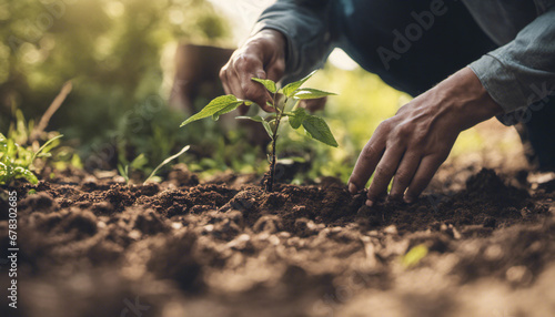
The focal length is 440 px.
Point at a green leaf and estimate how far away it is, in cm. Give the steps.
Position in the image: (215, 108)
Opposite edges: (180, 125), (242, 100)
Size in the image = √((242 − 180)² + (125 − 100)²) = 67 px
True size ≈ 7.6 cm
Depth = focal length × true size ÷ size in the image = 440 × 7.6 ÷ 67 = 49.9 cm
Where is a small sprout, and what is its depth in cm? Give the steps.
Position in the image: (275, 118)
Opposite edges: (185, 120), (324, 121)
Size in the image = √((324 − 185)² + (121 − 120)²) = 139 px
True size ≈ 15.9 cm
Depth = focal length × true size ÷ size in the image = 440 × 15.9 ÷ 139 = 50.3 cm
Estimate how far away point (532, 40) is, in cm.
53.0
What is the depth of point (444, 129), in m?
0.519
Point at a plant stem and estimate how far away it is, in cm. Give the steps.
Position in the image: (273, 147)
Opposite edges: (270, 192), (274, 94)
Size in the image = √((274 − 270)² + (192 − 94)²) = 98 px
True size ≈ 12.5 cm
Depth = focal length × true size ÷ size in the image = 440 × 12.5 ÷ 98 = 56.1 cm
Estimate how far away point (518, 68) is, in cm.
52.3
